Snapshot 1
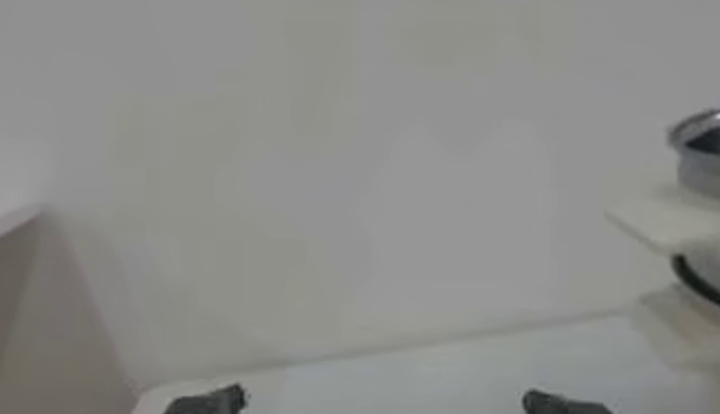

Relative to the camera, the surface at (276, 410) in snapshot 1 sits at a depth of 613 mm.
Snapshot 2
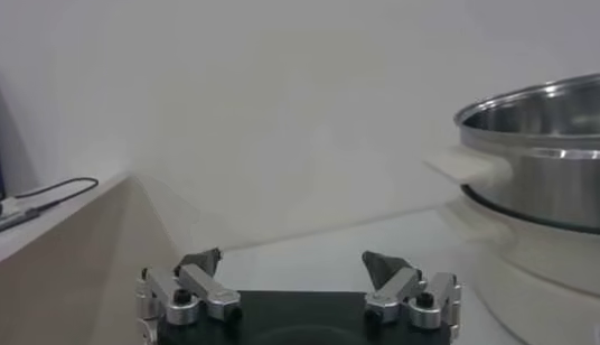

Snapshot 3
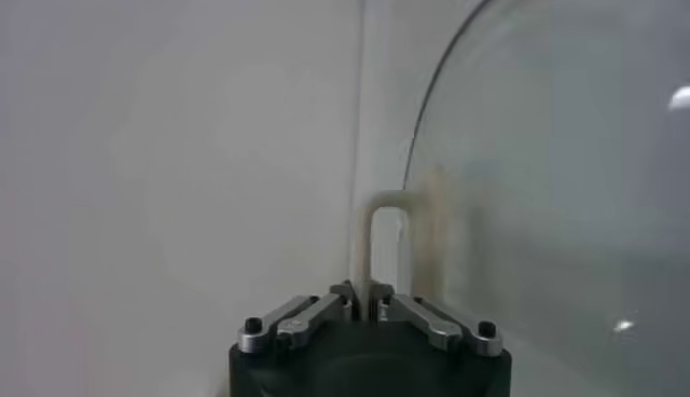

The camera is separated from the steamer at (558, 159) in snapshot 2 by 288 mm.
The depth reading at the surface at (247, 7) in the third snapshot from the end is 657 mm.
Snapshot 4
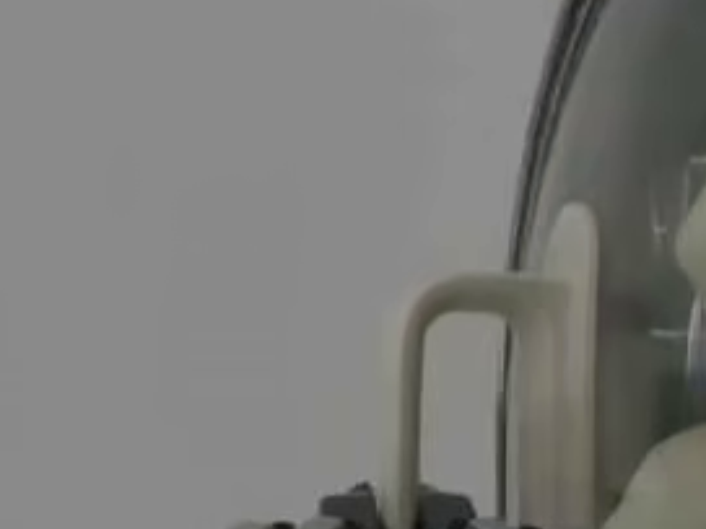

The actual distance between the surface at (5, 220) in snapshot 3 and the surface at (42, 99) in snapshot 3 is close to 174 mm.
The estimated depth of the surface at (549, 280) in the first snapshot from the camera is 687 mm.
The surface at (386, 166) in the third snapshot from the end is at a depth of 677 mm.
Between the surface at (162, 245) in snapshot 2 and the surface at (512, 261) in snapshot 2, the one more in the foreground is the surface at (512, 261) in snapshot 2.
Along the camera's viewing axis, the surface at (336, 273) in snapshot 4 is 511 mm out.
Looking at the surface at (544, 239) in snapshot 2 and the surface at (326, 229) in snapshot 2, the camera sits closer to the surface at (544, 239) in snapshot 2.
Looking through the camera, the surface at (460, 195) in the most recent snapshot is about 526 mm away.
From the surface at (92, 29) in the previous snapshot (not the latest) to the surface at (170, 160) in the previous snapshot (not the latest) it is 207 mm.
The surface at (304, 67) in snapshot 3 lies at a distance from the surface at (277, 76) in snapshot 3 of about 43 mm.
